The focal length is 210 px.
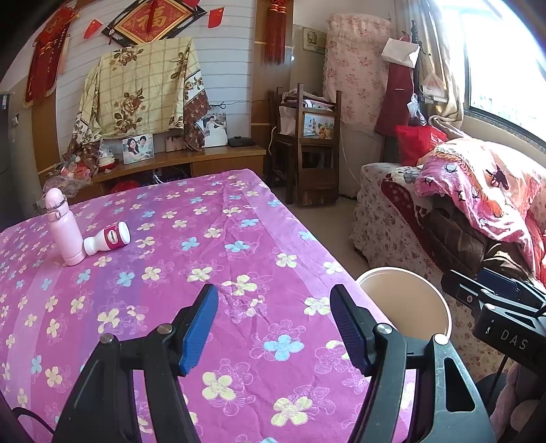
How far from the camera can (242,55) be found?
1233 millimetres

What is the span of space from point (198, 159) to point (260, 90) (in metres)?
0.821

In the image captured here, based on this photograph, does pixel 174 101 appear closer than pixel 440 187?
No

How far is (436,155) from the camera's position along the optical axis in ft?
1.861

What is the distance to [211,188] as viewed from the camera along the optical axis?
64.0 centimetres

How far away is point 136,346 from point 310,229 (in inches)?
50.00

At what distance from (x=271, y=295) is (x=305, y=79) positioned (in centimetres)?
197.2

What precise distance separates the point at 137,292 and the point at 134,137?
57.86 inches

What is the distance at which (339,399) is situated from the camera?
0.162m

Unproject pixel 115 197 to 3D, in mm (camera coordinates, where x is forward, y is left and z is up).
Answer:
(597, 570, 133)

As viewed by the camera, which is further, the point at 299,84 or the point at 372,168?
the point at 299,84

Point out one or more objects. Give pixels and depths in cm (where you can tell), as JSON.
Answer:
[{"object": "pink flask", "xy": [65, 228]}, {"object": "small white bottle", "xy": [108, 241], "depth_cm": 33.0}]

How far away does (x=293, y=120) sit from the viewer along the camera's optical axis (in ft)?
4.421

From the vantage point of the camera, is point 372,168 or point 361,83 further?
point 361,83

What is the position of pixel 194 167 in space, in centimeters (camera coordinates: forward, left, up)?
(132.8, 53.7, 46.1)

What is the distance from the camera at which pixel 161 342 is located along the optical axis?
65 mm

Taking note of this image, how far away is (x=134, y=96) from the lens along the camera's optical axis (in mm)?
1014

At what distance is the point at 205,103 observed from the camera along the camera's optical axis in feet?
4.131
